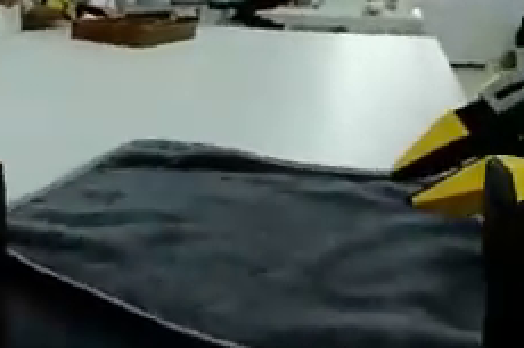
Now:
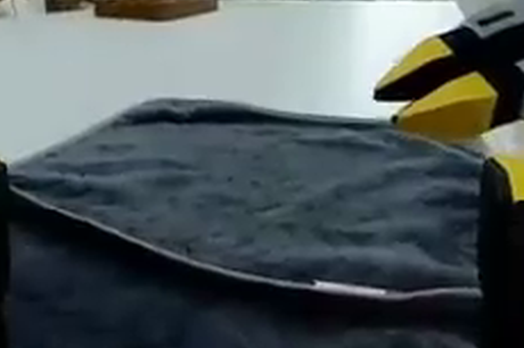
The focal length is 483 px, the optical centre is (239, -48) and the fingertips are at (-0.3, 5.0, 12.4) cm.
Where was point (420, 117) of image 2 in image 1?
[437, 201]
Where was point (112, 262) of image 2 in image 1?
[110, 332]
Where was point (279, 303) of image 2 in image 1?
out of view
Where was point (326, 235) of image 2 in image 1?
[333, 300]
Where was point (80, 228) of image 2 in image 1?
[76, 294]
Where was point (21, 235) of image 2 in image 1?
[13, 297]
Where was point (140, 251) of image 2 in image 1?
[139, 320]
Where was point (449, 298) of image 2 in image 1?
out of view
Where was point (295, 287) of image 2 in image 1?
out of view
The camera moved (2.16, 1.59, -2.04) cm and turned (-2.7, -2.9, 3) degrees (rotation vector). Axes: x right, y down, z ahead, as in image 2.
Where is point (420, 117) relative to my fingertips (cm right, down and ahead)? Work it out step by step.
Same point in image 1: (437, 201)
Lens distortion: too large to triangulate
Depth by eye: about 20.0 cm
Right of the camera: about 8.3 cm
Down from the camera: about 7.5 cm
Offset = (right, down, depth) - fingertips = (8.3, 7.5, 20.0) - (-0.3, 5.0, 12.4) = (8.6, 2.5, 7.6) cm
Would the fingertips close on that exact spot? no
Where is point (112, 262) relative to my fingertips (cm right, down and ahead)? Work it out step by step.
Same point in image 1: (110, 332)
Lens distortion: significant, but it mostly cancels in the depth
With the camera's turn undone = (110, 332) rotated by (2.7, 2.9, -3) degrees = (158, 298)
Shift in x = 158 - 112 = 46 px
Pixels from centre = 158 - 239 = -81 px
Depth = (focal length * move right - pixels from centre * move ahead) / shift = (483 * 2.16 - (-81) * (-2.04)) / 46 = (1043.28 - 165.24) / 46 = 878.04 / 46 = 19.1 cm
Right of the camera: about -6.0 cm
Down from the camera: about 14.9 cm
Offset = (right, down, depth) - fingertips = (-6.0, 14.9, 19.1) - (-0.3, 5.0, 12.4) = (-5.7, 9.9, 6.7) cm
Would the fingertips close on that exact spot? no
